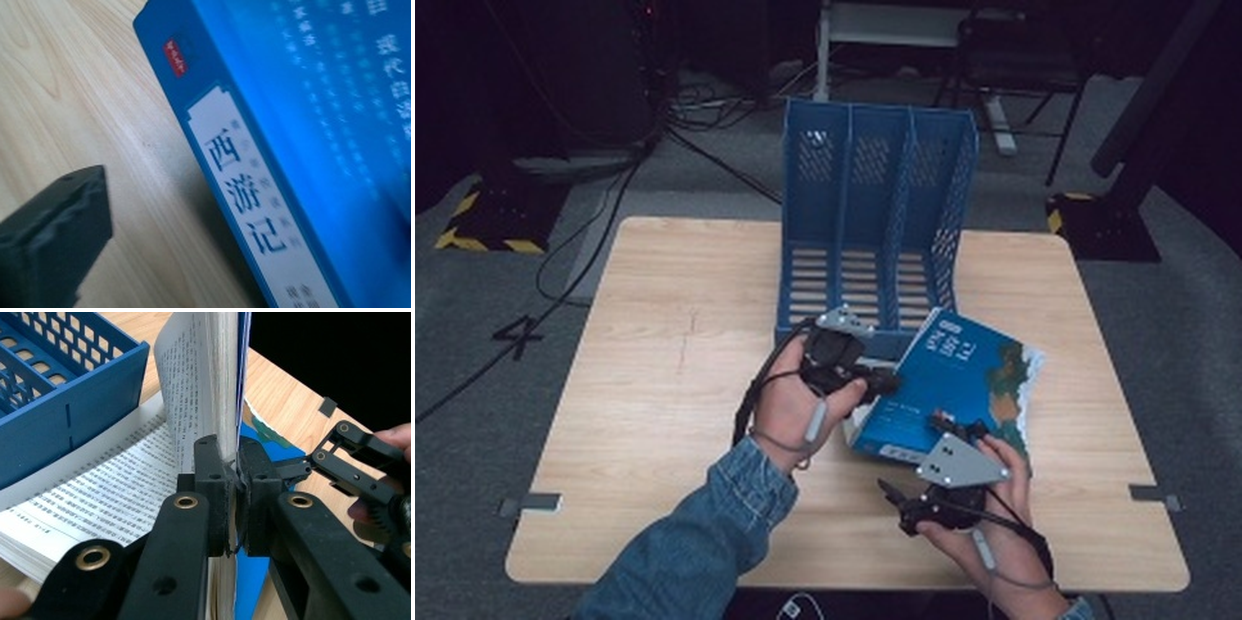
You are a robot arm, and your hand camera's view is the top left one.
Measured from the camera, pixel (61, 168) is 0.172 metres away.
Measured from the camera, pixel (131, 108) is 0.209 metres away.
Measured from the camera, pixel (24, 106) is 0.190 metres away.
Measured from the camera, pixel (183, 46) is 0.090 metres away.
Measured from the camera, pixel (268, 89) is 0.084 metres away.
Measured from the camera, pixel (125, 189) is 0.174 metres away.
